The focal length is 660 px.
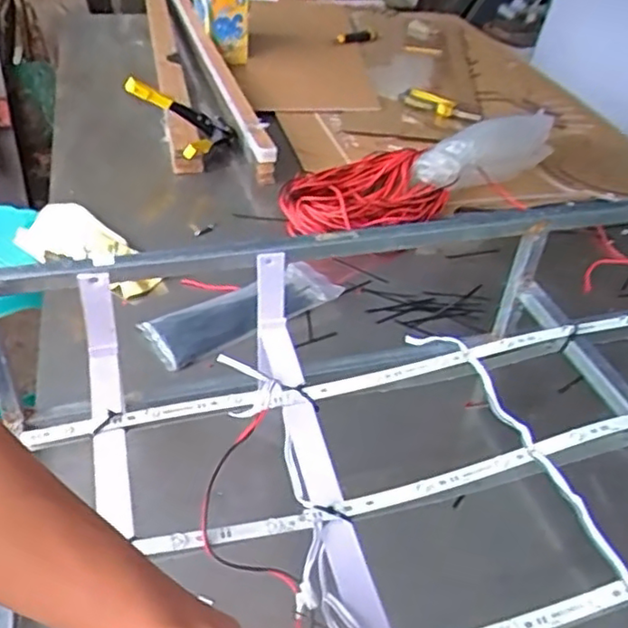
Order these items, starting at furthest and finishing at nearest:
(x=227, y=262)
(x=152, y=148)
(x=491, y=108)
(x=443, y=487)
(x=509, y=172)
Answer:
(x=491, y=108), (x=152, y=148), (x=509, y=172), (x=227, y=262), (x=443, y=487)

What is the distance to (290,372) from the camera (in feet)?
2.345

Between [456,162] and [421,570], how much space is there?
2.292 feet

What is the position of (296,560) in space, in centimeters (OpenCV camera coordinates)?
(-1.4, 19.9, 53.2)

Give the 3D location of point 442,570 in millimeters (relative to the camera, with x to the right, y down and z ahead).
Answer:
(133, 267, 686)

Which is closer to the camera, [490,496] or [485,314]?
[490,496]

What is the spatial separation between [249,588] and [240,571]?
0.015m

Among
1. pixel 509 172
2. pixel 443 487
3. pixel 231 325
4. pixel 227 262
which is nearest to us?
pixel 443 487

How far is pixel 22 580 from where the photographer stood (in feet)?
0.993

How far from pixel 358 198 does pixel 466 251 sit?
0.213 metres

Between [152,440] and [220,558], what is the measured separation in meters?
0.240

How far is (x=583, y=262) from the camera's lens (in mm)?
1034

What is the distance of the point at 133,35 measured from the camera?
1.970 metres

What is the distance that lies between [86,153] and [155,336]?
0.659 meters

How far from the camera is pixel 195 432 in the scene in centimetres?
73.1

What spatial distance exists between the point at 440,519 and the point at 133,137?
3.432ft

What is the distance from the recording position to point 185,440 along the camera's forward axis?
0.731 m

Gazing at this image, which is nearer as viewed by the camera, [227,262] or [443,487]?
[443,487]

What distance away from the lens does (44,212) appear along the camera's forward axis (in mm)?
1133

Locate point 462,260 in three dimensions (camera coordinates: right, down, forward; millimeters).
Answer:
(236, -85, 1046)

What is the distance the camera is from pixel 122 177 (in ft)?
4.242

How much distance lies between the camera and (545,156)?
4.097 ft
